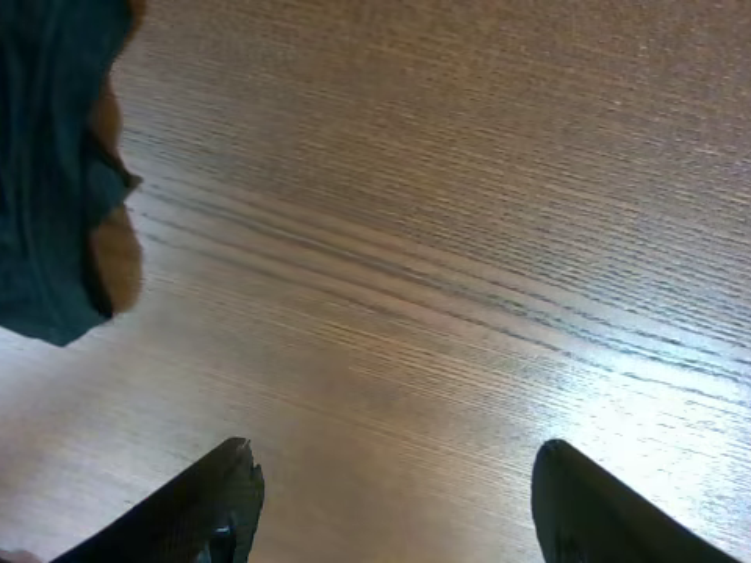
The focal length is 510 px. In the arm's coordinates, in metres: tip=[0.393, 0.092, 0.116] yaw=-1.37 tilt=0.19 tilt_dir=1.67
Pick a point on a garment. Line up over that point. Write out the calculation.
Garment: at (11, 179)
Going straight down, the gripper lands at: (455, 246)
Offset right in the picture ≈ -0.203 m
Offset up in the picture ≈ 0.020 m
Picture right, in the arm's axes = (cos(yaw), sin(yaw)) = (cos(-1.37), sin(-1.37)) = (0.199, -0.980)
Picture up, in the arm's axes = (-sin(yaw), cos(yaw)) = (0.980, 0.199)
Move = offset right × picture right + offset up × picture up = -0.203 × (0.199, -0.980) + 0.020 × (0.980, 0.199) = (-0.021, 0.203) m
Goal = tip + move = (0.393, 0.092) + (-0.021, 0.203) = (0.372, 0.295) m
Distance to move = √((-0.021)² + 0.203²) = 0.204 m
Lined up before moving (within 0.02 m)? 0.204 ≥ 0.02, so no
